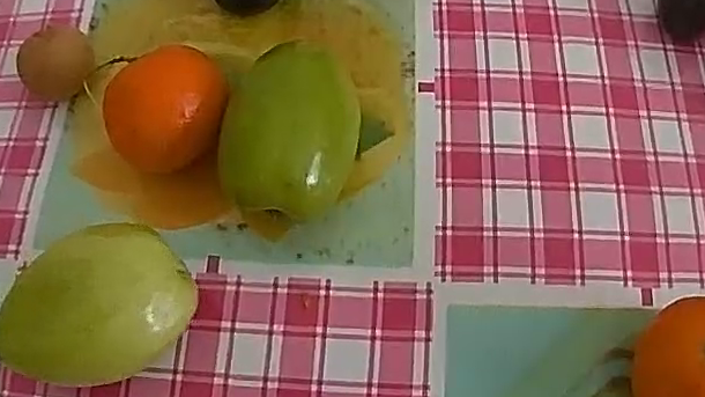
[request] Could you tell me whether the green mango near (295, 116) would fit into a gap 0.58 inches wide? Yes or no?
[reply] No.
[request] Need depth of the orange near (699, 357) from the camera. Answer in inches. Tell me briefly.
[reply] Approximately 5.5 inches.
[request] Depth to the green mango near (295, 116), please. Answer in inches. Tell me briefly.
[reply] The depth is 7.1 inches.
